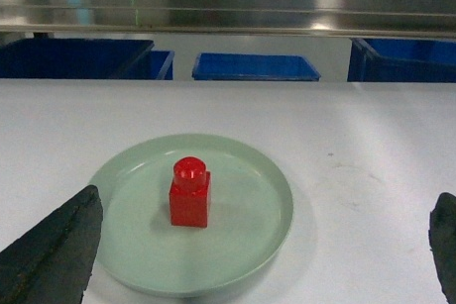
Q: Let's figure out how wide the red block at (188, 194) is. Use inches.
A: Looks like 1.2 in.
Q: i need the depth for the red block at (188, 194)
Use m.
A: 0.315 m or so.
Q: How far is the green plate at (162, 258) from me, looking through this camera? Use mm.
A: The depth is 306 mm.
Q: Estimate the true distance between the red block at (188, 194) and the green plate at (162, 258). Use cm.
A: Looks like 5.3 cm.
